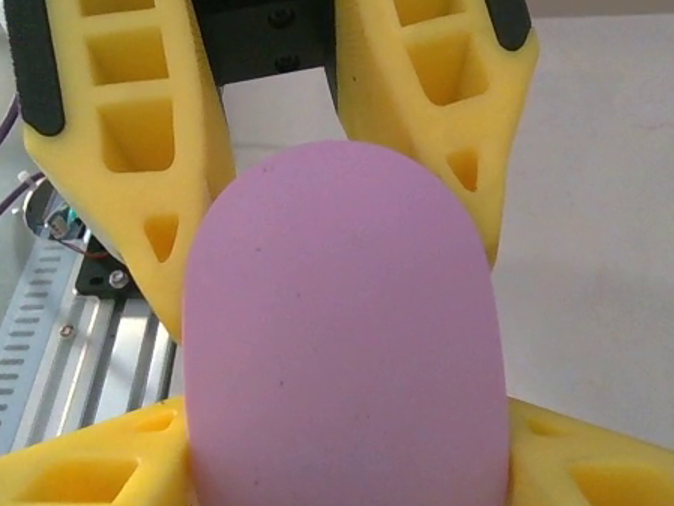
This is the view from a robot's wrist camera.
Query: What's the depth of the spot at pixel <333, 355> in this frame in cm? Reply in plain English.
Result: The camera is 7.1 cm from the spot at pixel <333, 355>.
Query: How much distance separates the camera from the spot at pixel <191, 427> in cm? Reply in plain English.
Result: Close to 7.3 cm.
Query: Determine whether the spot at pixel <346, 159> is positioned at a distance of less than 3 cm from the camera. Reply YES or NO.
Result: NO
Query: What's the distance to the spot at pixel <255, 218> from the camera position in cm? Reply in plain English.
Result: Close to 7.3 cm.
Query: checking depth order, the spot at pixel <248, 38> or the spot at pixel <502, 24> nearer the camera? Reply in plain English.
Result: That would be the spot at pixel <502, 24>.
